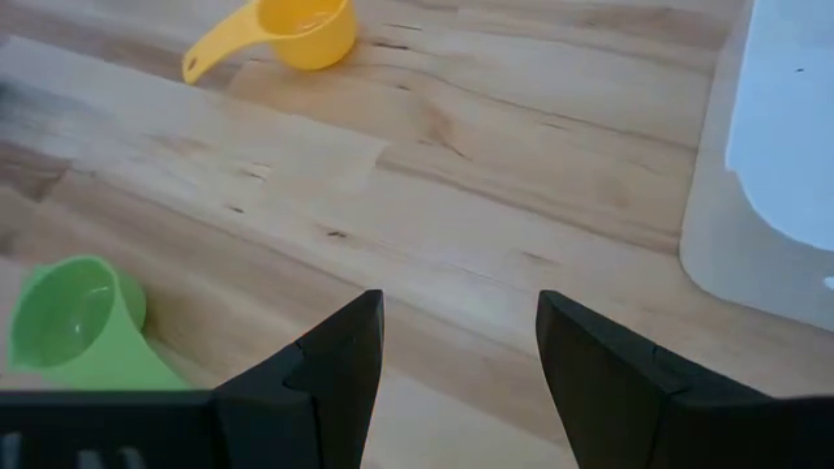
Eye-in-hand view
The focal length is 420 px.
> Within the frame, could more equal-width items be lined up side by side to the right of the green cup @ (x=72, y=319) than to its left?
Yes
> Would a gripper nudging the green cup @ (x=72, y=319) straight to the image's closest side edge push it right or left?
Left
